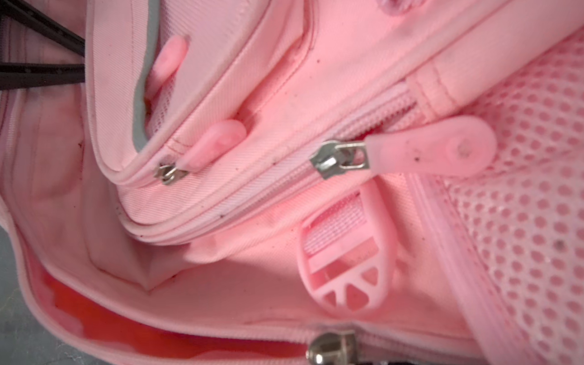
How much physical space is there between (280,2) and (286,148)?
0.135 feet

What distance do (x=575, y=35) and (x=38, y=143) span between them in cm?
26.4

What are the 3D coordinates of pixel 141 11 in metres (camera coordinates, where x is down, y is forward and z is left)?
(-0.080, 0.173, 0.073)

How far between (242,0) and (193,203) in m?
0.073

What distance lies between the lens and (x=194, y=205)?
13.2 cm

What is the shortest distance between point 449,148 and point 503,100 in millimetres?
15

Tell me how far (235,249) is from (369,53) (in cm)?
8.7

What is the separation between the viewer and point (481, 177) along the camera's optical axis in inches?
2.42

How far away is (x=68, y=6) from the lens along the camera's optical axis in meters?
0.245

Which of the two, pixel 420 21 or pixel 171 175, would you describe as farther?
pixel 171 175

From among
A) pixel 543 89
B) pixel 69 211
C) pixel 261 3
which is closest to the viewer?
pixel 543 89

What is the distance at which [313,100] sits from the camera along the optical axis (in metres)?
0.093

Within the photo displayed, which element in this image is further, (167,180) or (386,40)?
(167,180)

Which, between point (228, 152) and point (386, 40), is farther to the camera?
point (228, 152)

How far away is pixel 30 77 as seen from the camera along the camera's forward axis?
0.212m

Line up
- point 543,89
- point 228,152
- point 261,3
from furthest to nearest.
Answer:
point 228,152 > point 261,3 > point 543,89

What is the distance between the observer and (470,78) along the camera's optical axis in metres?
0.058

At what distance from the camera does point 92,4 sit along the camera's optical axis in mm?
222

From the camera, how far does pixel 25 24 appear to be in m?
0.222

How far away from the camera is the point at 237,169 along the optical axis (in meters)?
0.115

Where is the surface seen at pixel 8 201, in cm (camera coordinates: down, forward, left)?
(1.1, 19.6, 15.2)

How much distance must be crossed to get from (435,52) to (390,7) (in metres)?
0.017

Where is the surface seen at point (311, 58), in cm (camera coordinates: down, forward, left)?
(-3.7, 10.0, -0.7)
